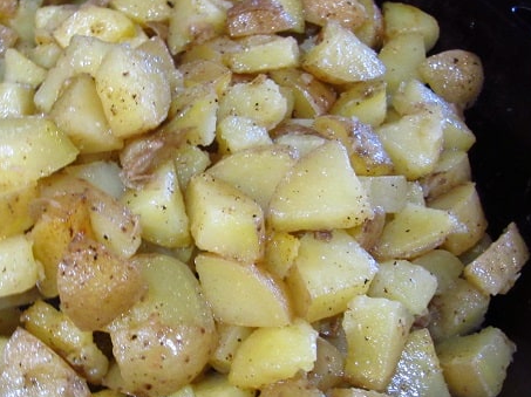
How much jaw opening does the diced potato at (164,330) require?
1 in
